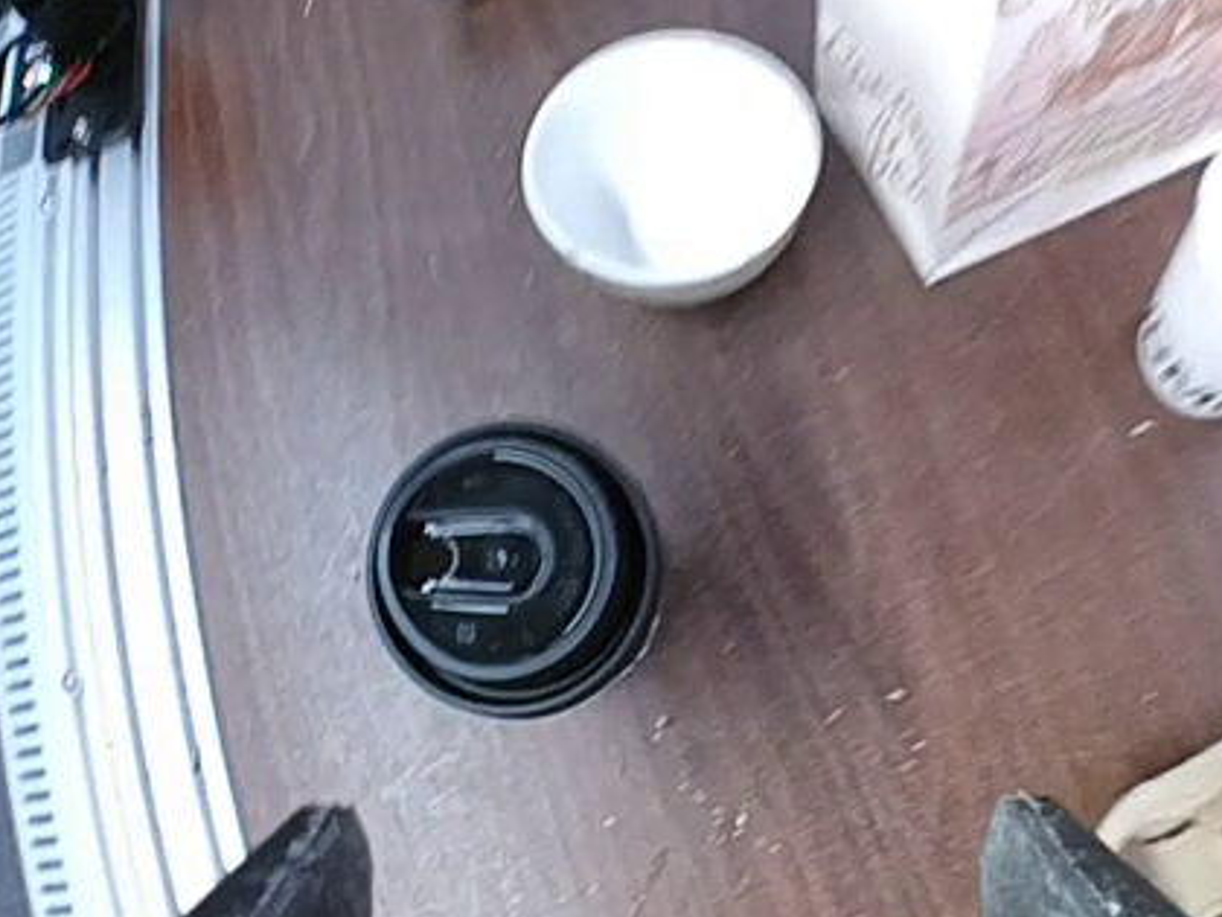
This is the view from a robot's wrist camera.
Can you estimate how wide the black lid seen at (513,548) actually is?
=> about 8.3 centimetres
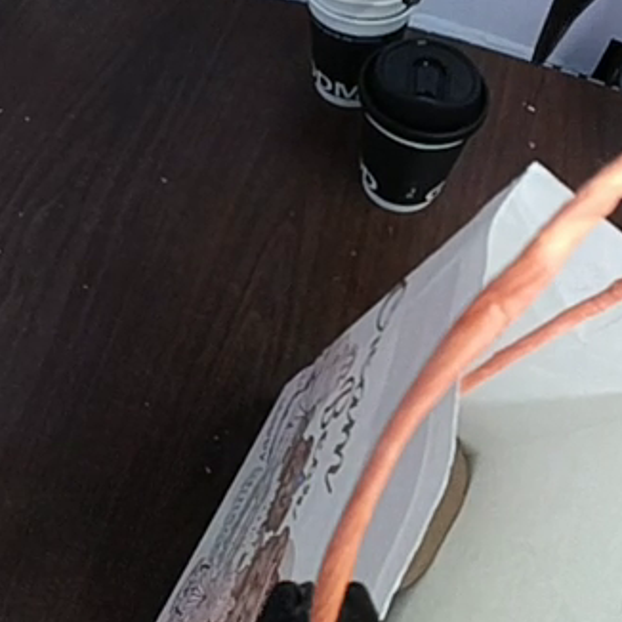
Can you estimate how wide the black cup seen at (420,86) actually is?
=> about 7.5 centimetres
